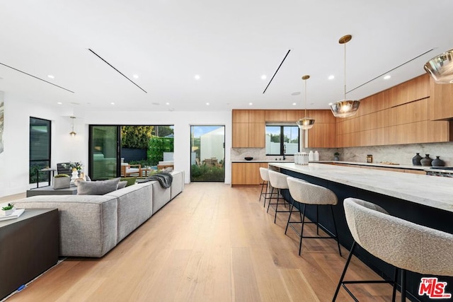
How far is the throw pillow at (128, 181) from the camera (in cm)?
326.0
